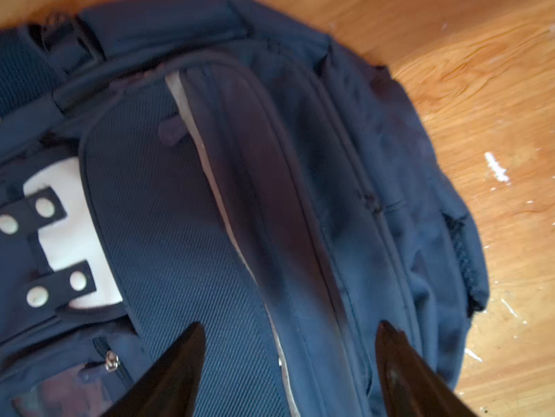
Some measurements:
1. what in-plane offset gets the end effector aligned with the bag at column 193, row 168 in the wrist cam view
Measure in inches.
Left 2.3 in, then up 1.5 in
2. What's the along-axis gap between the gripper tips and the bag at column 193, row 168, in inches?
3.3 in
